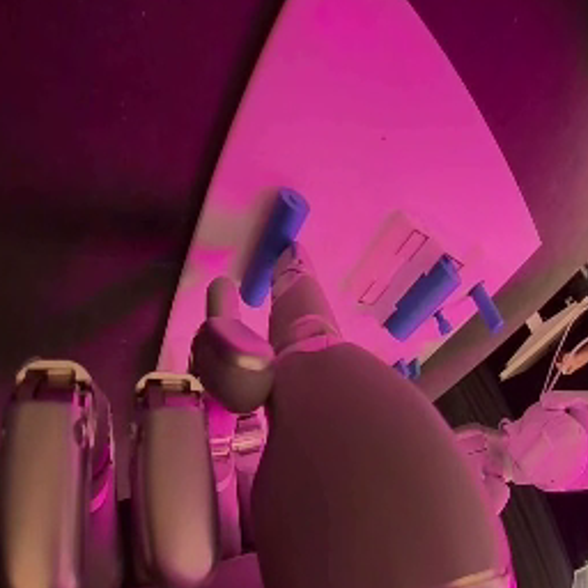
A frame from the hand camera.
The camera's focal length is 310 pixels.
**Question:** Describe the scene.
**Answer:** A robotic hand reaches over a table, with its fingers next to a blue cylinder. More blue pieces lie to the right, by a pale block with slots outlined on it. Part of another pale robotic hand or arm shows at the right edge.

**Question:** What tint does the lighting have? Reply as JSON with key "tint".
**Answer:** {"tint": "pink-magenta"}

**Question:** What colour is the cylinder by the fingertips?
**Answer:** Blue

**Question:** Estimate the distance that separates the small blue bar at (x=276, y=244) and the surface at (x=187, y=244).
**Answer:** ~4.0cm

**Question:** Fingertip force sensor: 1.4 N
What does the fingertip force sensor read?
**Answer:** The fingertip force sensor reads 1.4 N.

